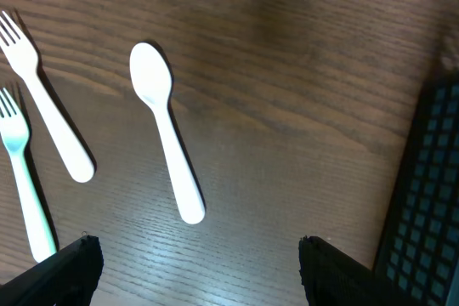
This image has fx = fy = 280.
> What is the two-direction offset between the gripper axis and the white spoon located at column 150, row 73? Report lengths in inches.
1.5 to the left / 1.2 up
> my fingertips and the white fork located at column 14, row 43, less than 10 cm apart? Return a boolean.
false
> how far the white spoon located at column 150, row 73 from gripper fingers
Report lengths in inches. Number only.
7.0
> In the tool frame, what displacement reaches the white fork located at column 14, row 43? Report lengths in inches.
6.4 to the left / 2.1 up / 7.4 forward
